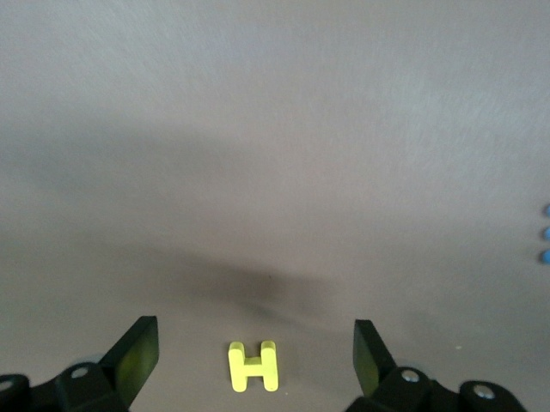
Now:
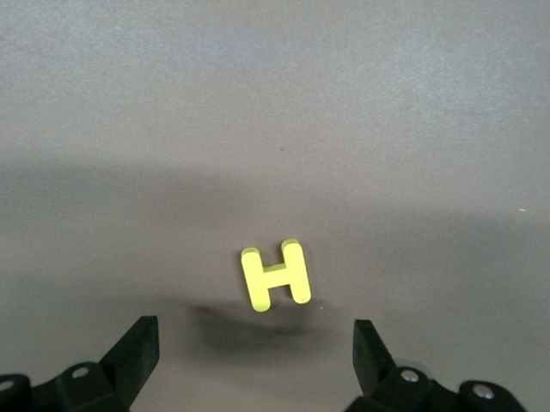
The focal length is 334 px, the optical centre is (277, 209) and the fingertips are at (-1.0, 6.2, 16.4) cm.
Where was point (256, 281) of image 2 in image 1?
[237, 369]
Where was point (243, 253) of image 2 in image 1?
[230, 348]
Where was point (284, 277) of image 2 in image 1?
[259, 370]
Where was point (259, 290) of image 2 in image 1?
[238, 376]
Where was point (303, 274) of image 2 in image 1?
[274, 370]
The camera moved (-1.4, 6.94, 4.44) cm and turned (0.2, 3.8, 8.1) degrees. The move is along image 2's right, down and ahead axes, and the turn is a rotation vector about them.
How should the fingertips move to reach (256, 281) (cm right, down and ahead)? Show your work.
In image 1: (237, 369)
Lens distortion: small
Corrected for the turn = (237, 369) rotated by (-0.2, -3.8, -8.1) degrees = (238, 377)
Parallax in y = 377 - 281 = 96 px
Pixels from centre = 377 - 209 = 168 px
Depth = (focal length * move down - pixels from centre * move ahead) / parallax = (334 * 6.94 - 168 * 4.44) / 96 = (2317.96 - 745.92) / 96 = 1572.04 / 96 = 16.4 cm
Right of the camera = (x - centre x) * depth / focal length = (256 - 277) * 16.4 / 334 = -1.0 cm
Down from the camera = (y - centre y) * depth / focal length = (281 - 209) * 16.4 / 334 = 3.5 cm
Offset = (right, down, depth) - fingertips = (-1.0, 3.5, 16.4) - (-1.0, 6.2, 16.4) = (0.0, -2.7, 0.0) cm
Is that point where the fingertips would close? no
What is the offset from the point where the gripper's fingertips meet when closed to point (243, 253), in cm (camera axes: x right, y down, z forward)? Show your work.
In image 1: (230, 348)
Lens distortion: small
Corrected for the turn = (230, 348) rotated by (-0.2, -3.8, -8.1) degrees = (228, 358)
Parallax in y = 358 - 253 = 105 px
Pixels from centre = 358 - 209 = 149 px
Depth = (focal length * move down - pixels from centre * move ahead) / parallax = (334 * 6.94 - 149 * 4.44) / 105 = (2317.96 - 661.56) / 105 = 1656.4 / 105 = 15.8 cm
Right of the camera = (x - centre x) * depth / focal length = (243 - 277) * 15.8 / 334 = -1.6 cm
Down from the camera = (y - centre y) * depth / focal length = (253 - 209) * 15.8 / 334 = 2.1 cm
Offset = (right, down, depth) - fingertips = (-1.6, 2.1, 15.8) - (-1.0, 6.2, 16.4) = (-0.6, -4.1, -0.6) cm
Is that point where the fingertips would close? no
